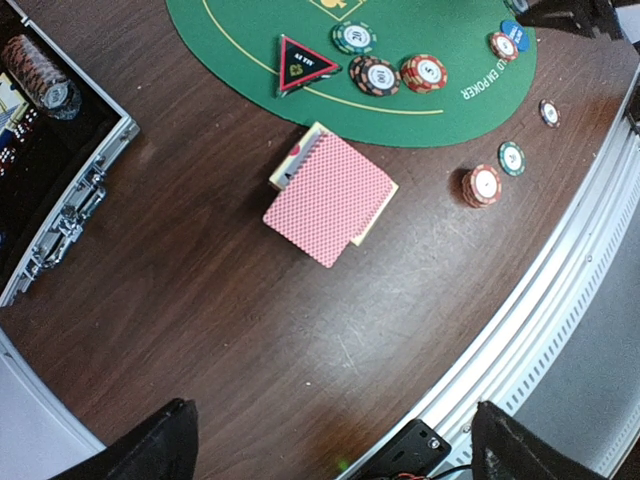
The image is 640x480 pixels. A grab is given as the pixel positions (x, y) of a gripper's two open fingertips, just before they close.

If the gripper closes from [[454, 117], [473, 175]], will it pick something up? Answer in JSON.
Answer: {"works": false, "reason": "finger_hits_object"}

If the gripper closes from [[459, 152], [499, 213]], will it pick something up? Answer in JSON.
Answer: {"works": true}

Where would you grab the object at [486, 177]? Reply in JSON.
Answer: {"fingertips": [[469, 158], [485, 217]]}

